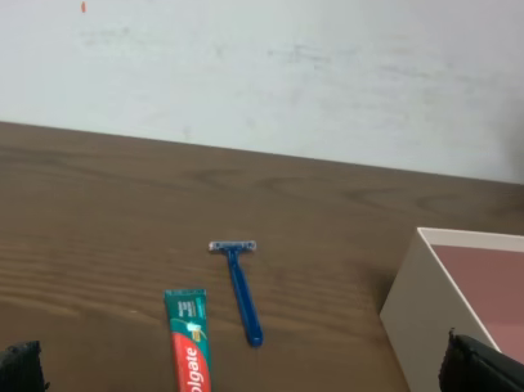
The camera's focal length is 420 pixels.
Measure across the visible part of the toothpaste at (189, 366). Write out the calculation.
Physical size ≈ 2.2 cm
Edges: (177, 368), (210, 365)
Size in the image = √((210 - 177)² + (368 - 365)²) = 33 px
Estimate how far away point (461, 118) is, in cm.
59.0
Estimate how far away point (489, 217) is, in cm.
53.1
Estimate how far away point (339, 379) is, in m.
0.29
